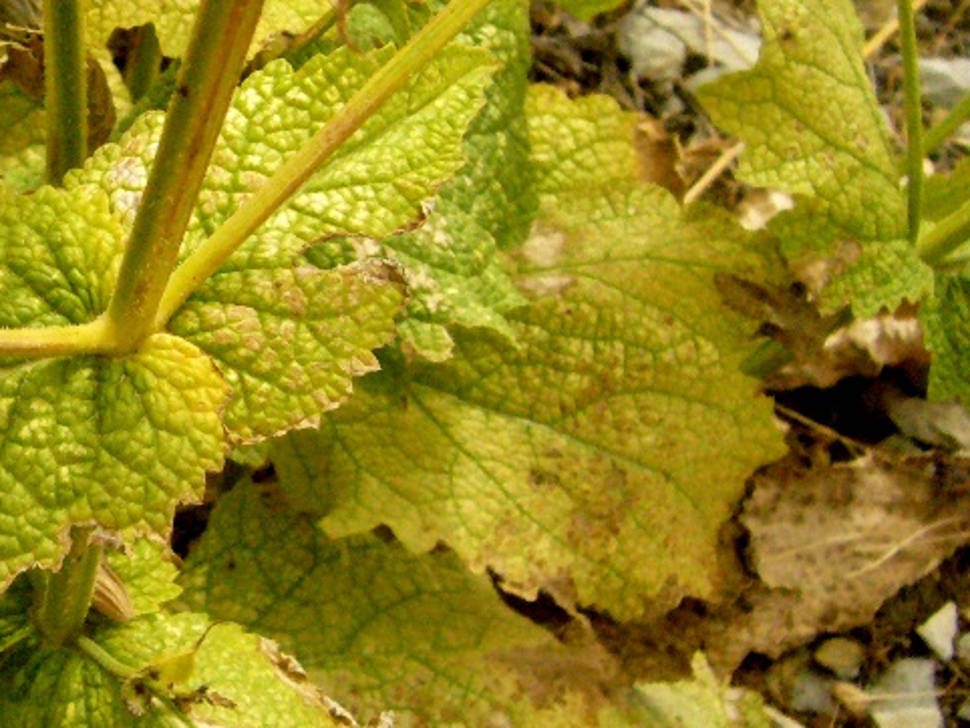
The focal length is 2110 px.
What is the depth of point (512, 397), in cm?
44.8
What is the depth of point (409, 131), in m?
0.344
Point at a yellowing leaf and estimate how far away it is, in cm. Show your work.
Position in the image: (572, 399)
Edges: (467, 560), (693, 210)
Apparent size = √((693 - 467)² + (560 - 210)²) = 417 px
True size ≈ 8.8 cm
Depth = focal length · true size / apparent size = 2110 · 8.8 / 417 = 44.5 cm
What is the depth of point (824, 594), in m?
0.491
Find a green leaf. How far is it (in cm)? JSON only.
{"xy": [803, 83], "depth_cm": 43.6}
